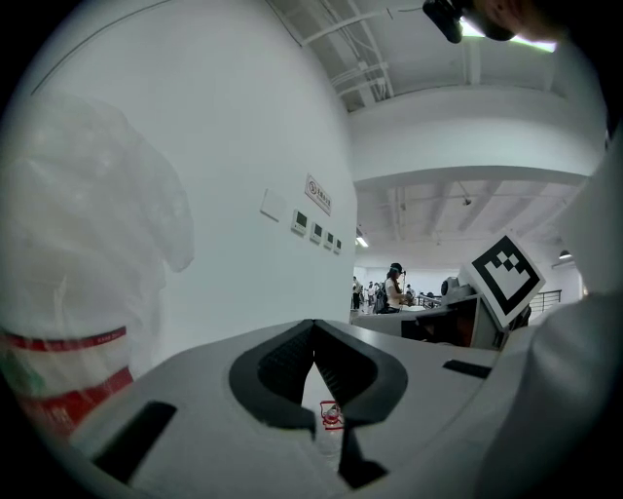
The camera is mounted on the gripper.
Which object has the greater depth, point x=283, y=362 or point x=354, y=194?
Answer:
Point x=354, y=194
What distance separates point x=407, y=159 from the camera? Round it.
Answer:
110 centimeters
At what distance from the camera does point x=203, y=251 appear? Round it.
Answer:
30 centimeters
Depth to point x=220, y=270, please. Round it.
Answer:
34 centimeters
